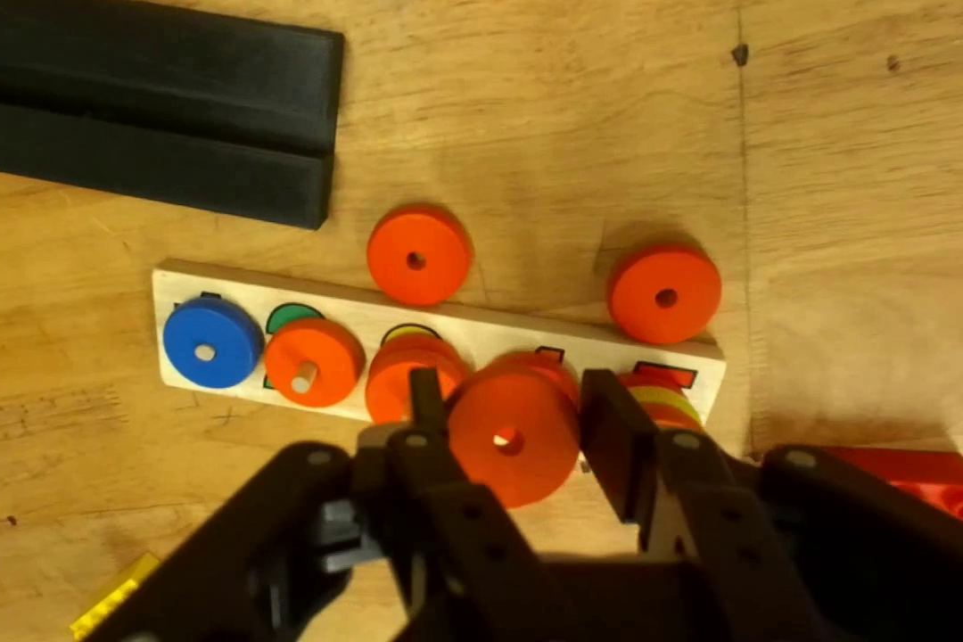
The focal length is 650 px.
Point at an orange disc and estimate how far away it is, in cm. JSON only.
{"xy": [315, 360], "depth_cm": 24.2}
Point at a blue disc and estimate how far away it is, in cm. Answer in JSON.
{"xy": [214, 341], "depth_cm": 24.8}
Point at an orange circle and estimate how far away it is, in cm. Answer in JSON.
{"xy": [512, 446], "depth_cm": 17.0}
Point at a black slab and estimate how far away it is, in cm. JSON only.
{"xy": [125, 108], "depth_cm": 22.3}
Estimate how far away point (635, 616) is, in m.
0.085
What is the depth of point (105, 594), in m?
0.345
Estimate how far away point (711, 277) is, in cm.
21.8
